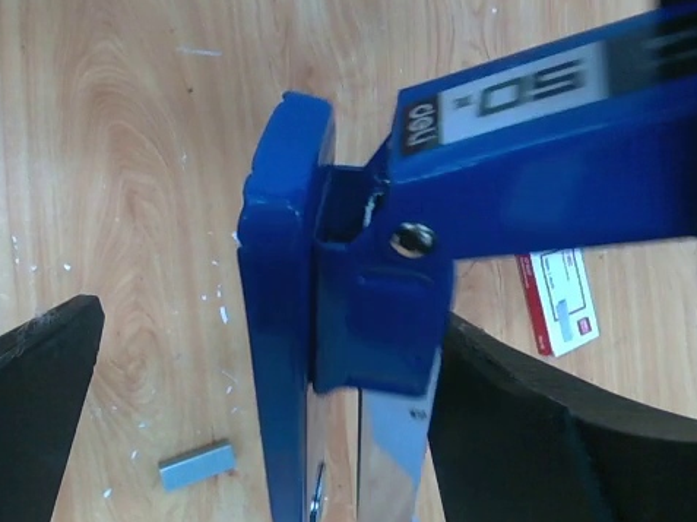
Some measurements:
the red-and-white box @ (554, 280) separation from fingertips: 25.9 cm
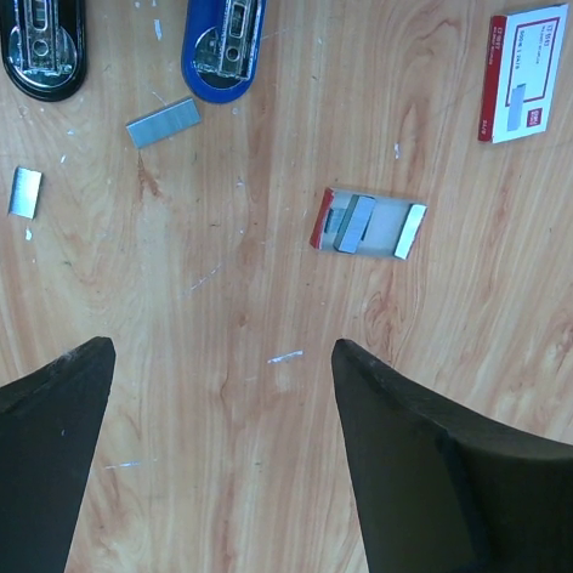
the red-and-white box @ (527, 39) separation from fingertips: 25.2 cm
